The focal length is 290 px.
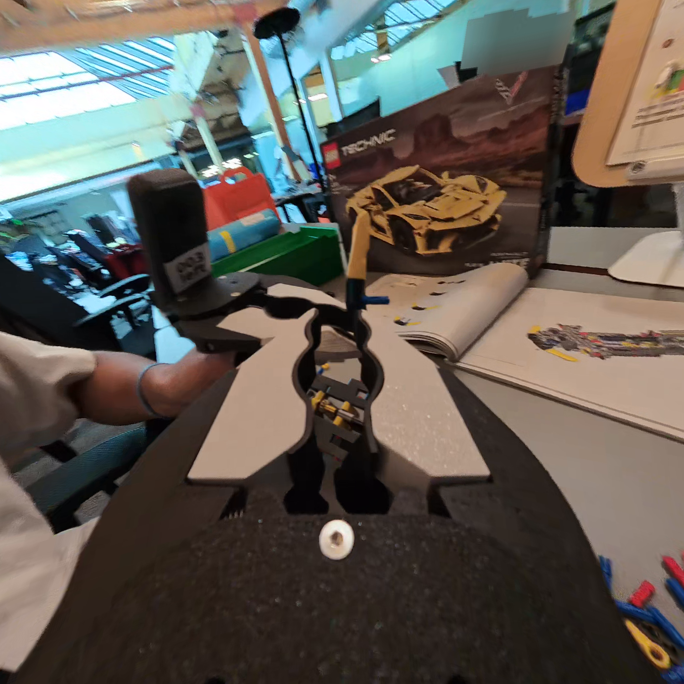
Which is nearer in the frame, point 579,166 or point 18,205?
point 579,166

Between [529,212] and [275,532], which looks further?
[529,212]

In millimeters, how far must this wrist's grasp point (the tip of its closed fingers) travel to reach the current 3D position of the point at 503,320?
297

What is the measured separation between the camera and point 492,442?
2.78 inches

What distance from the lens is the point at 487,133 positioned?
373mm

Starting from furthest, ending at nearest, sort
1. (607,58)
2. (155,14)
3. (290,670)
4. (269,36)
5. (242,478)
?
1. (155,14)
2. (269,36)
3. (607,58)
4. (242,478)
5. (290,670)

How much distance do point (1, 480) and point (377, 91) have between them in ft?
20.662

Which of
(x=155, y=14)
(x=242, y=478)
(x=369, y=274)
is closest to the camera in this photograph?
(x=242, y=478)

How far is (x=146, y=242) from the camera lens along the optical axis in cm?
19.3

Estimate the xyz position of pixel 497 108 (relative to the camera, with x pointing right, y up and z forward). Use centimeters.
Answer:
(19.1, 28.9, 35.4)

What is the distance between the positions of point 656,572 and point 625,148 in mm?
397

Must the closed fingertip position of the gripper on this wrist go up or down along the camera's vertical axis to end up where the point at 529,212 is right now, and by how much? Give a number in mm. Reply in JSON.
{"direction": "up", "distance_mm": 160}

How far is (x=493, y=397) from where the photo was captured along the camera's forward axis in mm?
280

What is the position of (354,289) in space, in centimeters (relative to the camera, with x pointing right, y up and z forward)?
(0.7, 3.0, 16.1)

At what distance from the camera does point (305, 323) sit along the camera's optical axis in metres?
0.120

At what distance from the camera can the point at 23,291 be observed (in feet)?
3.639

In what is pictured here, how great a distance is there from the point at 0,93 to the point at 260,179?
218.75 inches

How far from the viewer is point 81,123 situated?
4.606 metres

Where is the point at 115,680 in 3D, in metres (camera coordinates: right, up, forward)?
(-0.029, -0.043, 0.036)

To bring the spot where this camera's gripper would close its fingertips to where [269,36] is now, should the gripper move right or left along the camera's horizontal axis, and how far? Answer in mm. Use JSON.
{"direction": "left", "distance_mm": 613}

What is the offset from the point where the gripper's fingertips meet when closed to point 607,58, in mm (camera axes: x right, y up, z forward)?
(295, 298, 165)

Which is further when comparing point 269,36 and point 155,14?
point 155,14

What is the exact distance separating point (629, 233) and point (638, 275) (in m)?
0.156

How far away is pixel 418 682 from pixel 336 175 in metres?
0.649

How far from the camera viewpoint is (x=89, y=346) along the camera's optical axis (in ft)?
3.614

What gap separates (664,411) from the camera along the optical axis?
8.73 inches

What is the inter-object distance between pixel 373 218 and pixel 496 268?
259 millimetres
